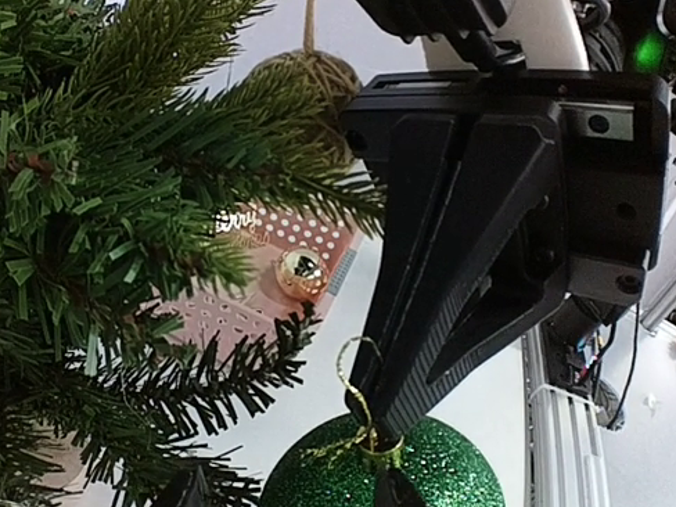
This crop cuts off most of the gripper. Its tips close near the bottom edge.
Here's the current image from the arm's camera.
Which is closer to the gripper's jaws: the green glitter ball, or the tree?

the green glitter ball

